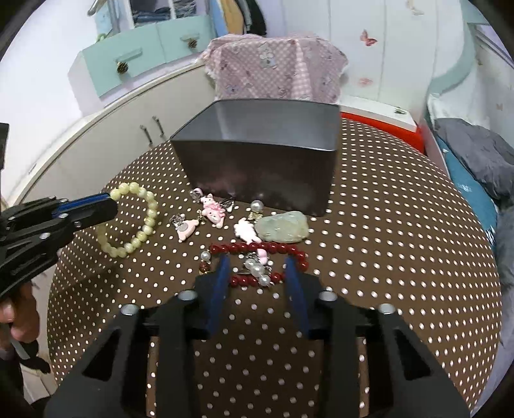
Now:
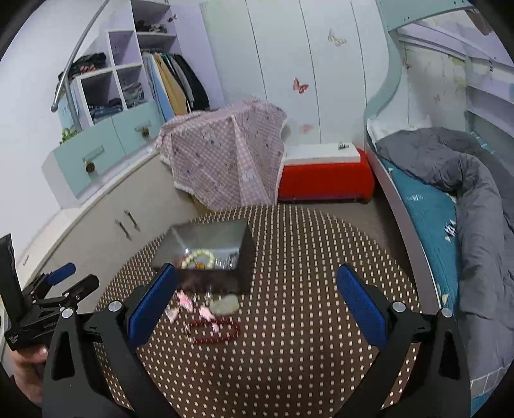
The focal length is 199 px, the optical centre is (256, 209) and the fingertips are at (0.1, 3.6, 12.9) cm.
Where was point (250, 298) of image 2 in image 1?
[325, 224]
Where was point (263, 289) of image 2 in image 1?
[346, 216]
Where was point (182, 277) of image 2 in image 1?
[214, 172]
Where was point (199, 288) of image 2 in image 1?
[239, 194]
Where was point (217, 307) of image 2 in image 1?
[269, 227]
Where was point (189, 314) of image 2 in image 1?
[216, 230]
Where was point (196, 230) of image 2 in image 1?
[252, 111]
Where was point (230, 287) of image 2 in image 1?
[295, 201]
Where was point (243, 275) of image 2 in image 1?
[329, 179]
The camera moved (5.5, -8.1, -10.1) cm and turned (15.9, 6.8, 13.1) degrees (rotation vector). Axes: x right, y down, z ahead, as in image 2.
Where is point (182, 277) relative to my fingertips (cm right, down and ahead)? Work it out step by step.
Match in image 1: (214, 172)
Lens distortion: too large to triangulate
Depth by eye ≈ 25.8 cm
Right of the camera ≈ -10.5 cm
Down from the camera ≈ 9.5 cm
Offset = (right, down, depth) − fingertips = (-10.5, 9.5, 25.8) − (0.1, 3.6, 12.9) = (-10.6, 5.9, 12.9) cm
Between the fingers? no
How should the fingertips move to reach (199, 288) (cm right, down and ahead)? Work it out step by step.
Match in image 1: (239, 194)
Lens distortion: too large to triangulate
Depth by eye ≈ 27.3 cm
Right of the camera ≈ -8.6 cm
Down from the camera ≈ 11.8 cm
Offset = (right, down, depth) − fingertips = (-8.6, 11.8, 27.3) − (0.1, 3.6, 12.9) = (-8.7, 8.2, 14.4) cm
Between the fingers? no
